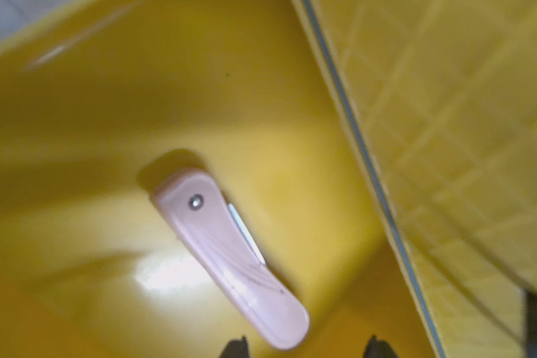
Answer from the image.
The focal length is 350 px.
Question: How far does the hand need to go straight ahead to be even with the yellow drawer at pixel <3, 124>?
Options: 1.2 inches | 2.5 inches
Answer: 1.2 inches

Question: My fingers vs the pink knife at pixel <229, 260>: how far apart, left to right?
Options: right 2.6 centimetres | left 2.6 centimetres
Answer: left 2.6 centimetres

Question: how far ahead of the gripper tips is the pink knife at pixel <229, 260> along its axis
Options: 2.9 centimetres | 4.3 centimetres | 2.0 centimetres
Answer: 4.3 centimetres

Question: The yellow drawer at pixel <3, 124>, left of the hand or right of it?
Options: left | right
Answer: left

